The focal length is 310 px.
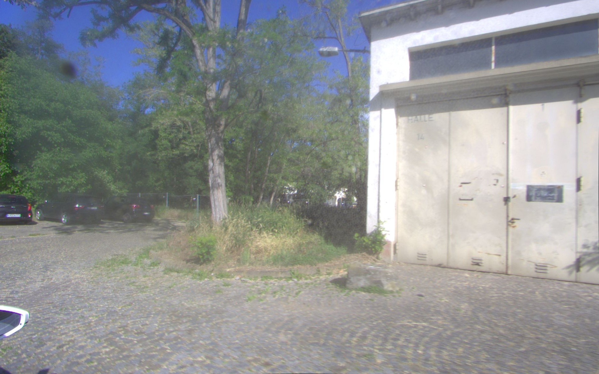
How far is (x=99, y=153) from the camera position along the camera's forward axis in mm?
24848

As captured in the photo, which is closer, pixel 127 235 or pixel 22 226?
pixel 127 235

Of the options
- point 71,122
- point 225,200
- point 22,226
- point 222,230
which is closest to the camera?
point 222,230

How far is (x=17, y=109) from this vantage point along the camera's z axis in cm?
1929

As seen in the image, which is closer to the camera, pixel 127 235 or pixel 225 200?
pixel 225 200

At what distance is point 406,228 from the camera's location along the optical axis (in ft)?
23.0

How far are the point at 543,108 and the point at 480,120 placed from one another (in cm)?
105

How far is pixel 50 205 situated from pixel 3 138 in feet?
20.9

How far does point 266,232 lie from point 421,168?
14.2 feet

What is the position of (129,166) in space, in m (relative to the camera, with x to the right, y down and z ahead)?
(-21.20, -3.17, 38.08)

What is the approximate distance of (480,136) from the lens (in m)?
6.40

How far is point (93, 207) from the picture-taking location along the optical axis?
675 inches

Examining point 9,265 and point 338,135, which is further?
point 338,135

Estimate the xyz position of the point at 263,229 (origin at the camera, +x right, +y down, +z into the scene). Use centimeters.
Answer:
(-101, 96, 839)

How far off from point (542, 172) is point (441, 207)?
1909 millimetres

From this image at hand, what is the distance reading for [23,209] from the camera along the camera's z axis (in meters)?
15.0

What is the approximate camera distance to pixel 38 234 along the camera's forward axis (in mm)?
11907

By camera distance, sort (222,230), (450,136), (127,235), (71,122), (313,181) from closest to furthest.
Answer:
(450,136) → (222,230) → (127,235) → (71,122) → (313,181)

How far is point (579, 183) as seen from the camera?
18.6ft

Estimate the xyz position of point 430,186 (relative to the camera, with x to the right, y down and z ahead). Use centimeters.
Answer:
(289, -13, 680)

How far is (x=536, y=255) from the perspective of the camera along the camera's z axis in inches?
232

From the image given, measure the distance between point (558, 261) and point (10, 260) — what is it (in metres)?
11.7

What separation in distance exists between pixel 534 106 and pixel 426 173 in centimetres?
232
